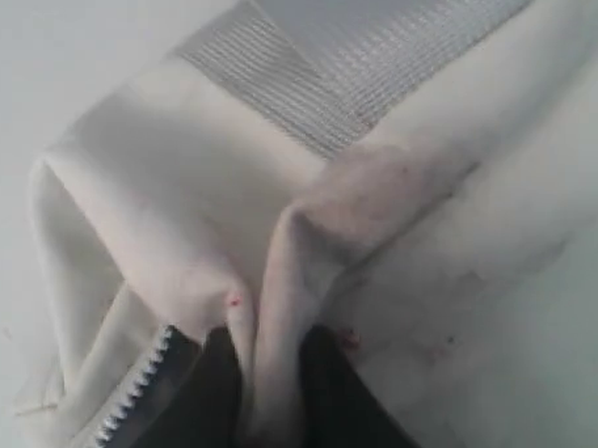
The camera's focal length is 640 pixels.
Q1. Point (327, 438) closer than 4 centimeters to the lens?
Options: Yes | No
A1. No

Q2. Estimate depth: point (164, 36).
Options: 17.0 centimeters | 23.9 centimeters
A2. 23.9 centimeters

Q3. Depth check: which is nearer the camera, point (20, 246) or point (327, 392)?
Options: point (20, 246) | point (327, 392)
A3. point (327, 392)

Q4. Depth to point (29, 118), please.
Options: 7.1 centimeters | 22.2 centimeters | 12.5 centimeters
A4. 22.2 centimeters

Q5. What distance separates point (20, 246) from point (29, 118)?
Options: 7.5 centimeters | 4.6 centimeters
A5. 4.6 centimeters

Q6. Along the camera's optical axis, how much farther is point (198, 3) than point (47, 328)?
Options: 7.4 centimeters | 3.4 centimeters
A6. 3.4 centimeters

